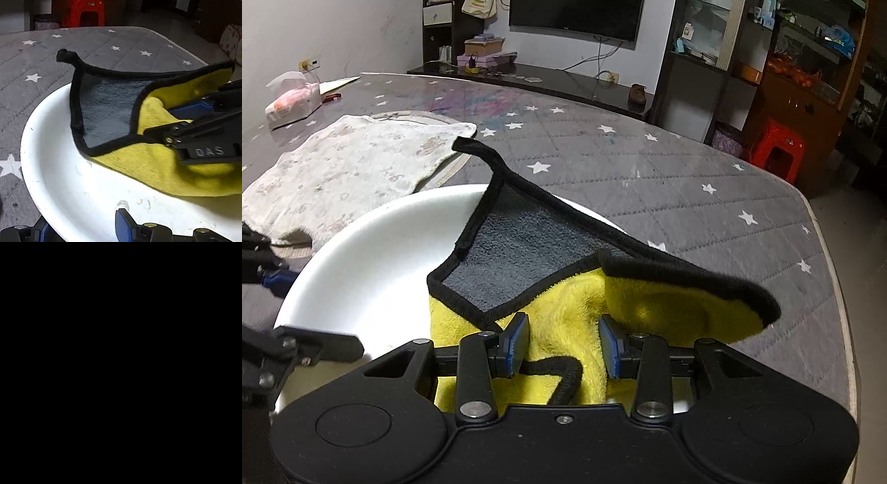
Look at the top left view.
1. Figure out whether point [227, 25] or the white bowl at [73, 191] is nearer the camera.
The white bowl at [73, 191].
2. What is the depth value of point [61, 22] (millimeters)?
~1868mm.
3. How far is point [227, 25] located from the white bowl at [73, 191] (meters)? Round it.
~3.82m.
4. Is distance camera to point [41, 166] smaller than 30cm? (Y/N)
Y.
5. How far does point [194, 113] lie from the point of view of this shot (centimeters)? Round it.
~24cm.
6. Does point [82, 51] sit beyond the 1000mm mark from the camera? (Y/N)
N.
